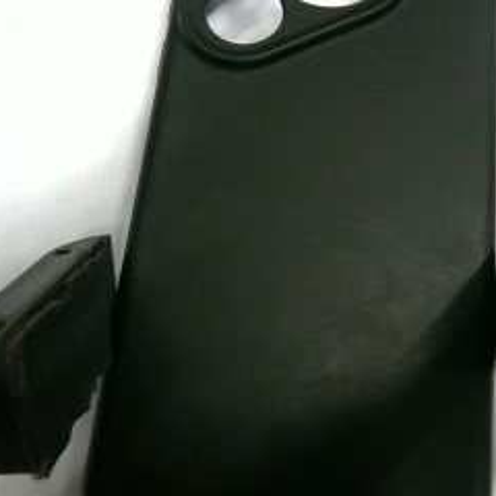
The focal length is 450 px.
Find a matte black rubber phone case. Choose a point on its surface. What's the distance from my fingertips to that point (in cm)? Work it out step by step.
Where the fingertips would meet: pixel (300, 278), depth: about 11.4 cm
Matte black rubber phone case: pixel (296, 383), depth: about 8.1 cm
Forward = object depth - fingertip depth = 8.1 - 11.4 = -3.3 cm
Right of the fingertips: about -0.3 cm
Down from the fingertips: about 1.7 cm
Distance = sqrt(forward^2 + right^2 + down^2) = sqrt((-3.3)^2 + (-0.3)^2 + 1.7^2) = 3.7 cm
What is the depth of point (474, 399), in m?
0.08
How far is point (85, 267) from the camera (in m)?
0.08
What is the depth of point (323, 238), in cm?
8.6
